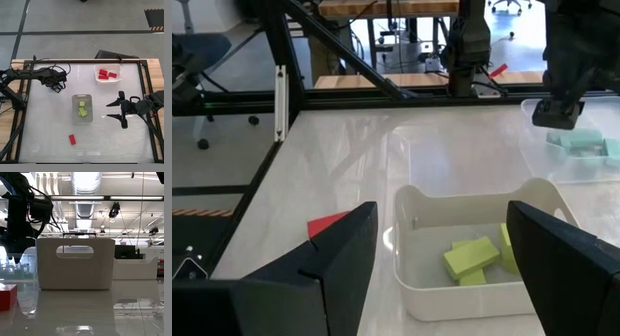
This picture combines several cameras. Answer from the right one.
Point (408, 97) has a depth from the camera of 0.670 meters.
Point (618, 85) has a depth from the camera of 0.327 meters.
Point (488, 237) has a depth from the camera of 0.358 meters.
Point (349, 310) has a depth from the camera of 0.076 meters.
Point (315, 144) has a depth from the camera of 0.590 meters.
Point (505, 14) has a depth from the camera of 3.709 meters.
